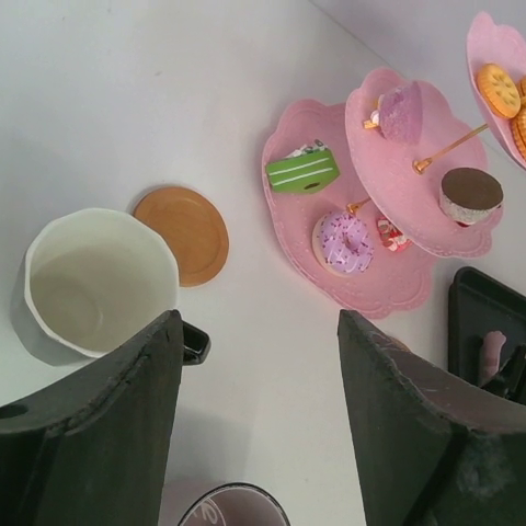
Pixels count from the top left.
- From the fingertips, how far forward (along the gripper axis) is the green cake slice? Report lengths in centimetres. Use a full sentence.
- Counting only the direction the gripper points, the green cake slice is ahead of the jaw tips by 28.1 cm.
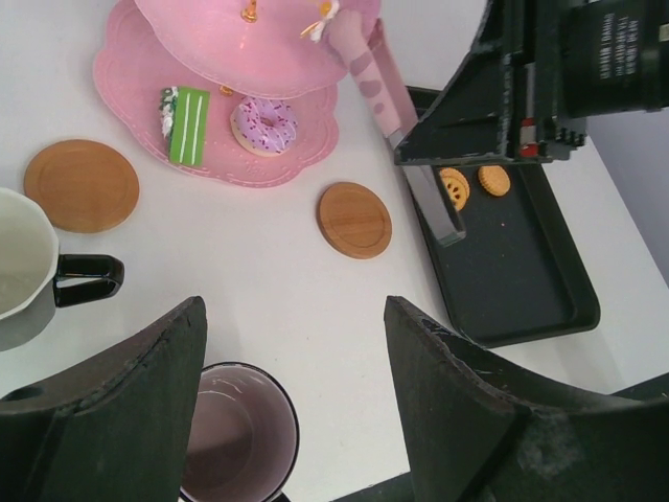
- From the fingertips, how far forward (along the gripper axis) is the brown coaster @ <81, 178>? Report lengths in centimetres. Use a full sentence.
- Counting only the direction the gripper points, the brown coaster @ <81, 178> is ahead of the jaw tips by 21.4 cm.
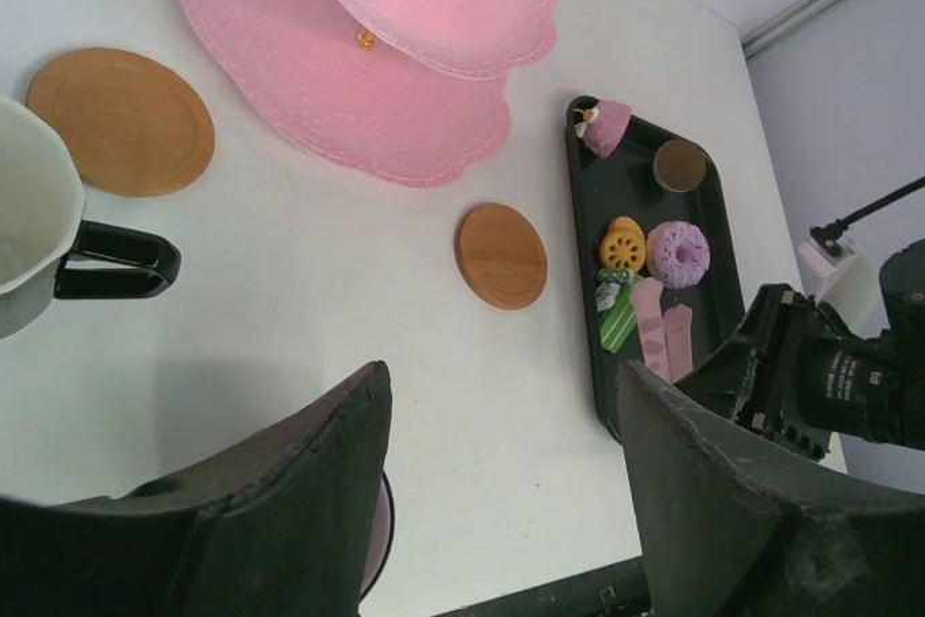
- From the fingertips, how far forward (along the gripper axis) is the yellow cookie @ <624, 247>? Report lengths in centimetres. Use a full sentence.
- Counting only the direction the gripper points, the yellow cookie @ <624, 247> is ahead of the jaw tips by 31.1 cm.
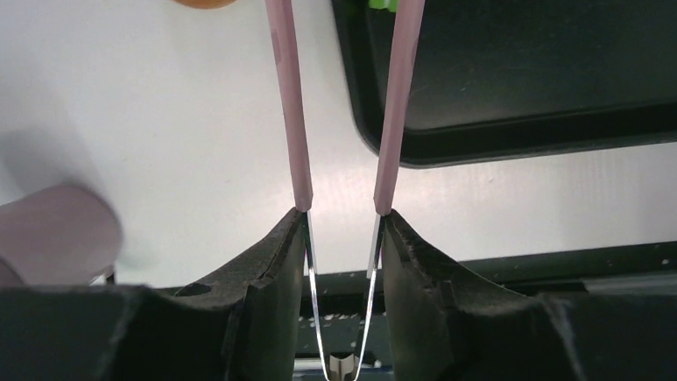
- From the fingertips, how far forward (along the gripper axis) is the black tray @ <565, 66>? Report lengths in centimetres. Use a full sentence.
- Counting only the direction the gripper points, the black tray @ <565, 66> is ahead of the jaw tips by 10.0 cm.
